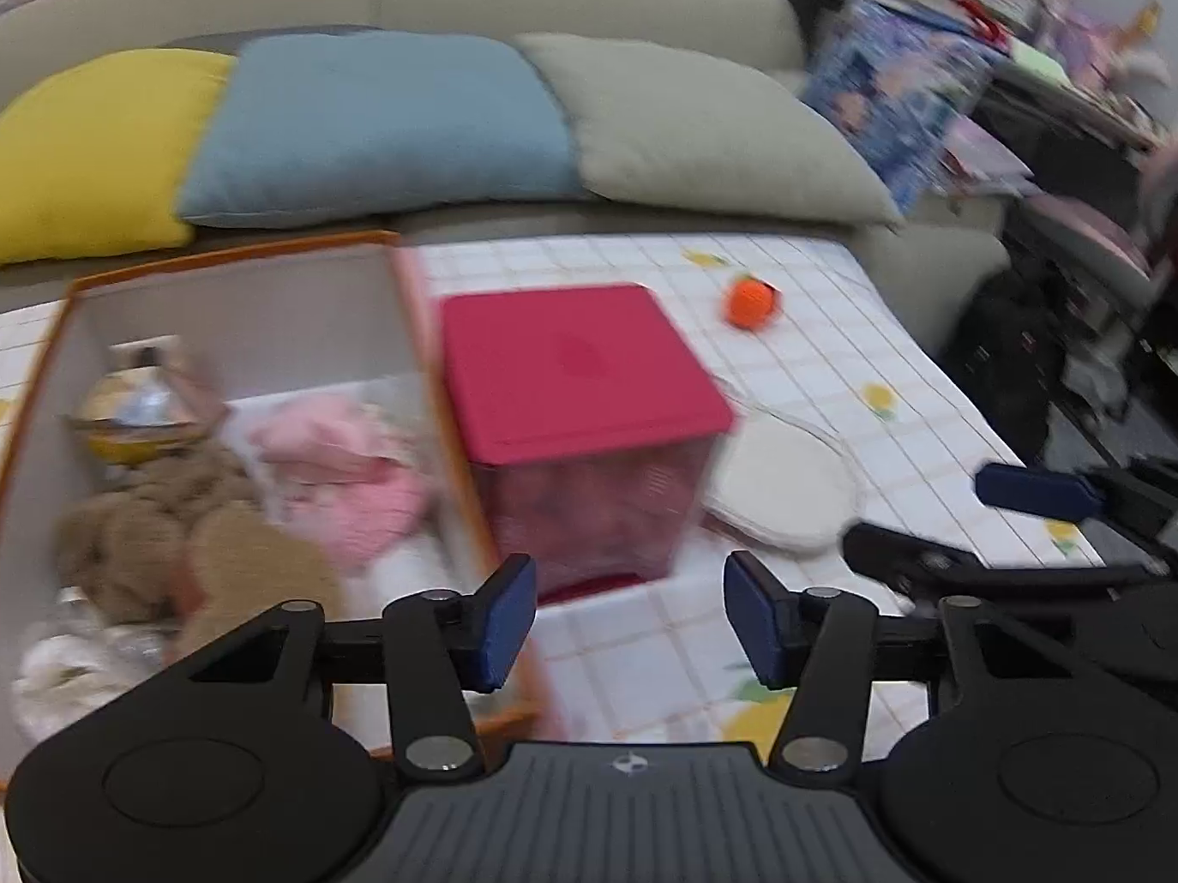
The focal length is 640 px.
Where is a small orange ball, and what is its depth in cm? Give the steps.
Location: (752, 302)
Edge pixels: (727, 292), (774, 317)
Apparent span = sqrt((774 - 727)^2 + (317 - 292)^2) = 53 px
Real span ≈ 4.7 cm
Depth = focal length * real span / apparent span = 640 * 4.7 / 53 = 56.8 cm
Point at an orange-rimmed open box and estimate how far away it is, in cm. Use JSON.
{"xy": [237, 260], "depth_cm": 31.4}
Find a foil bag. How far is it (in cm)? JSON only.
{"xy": [143, 409], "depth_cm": 25.2}
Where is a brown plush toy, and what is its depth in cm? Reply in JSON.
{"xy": [173, 520], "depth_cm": 23.2}
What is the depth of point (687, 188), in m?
0.659
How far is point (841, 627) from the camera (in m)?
0.090
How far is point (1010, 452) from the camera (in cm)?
50.1
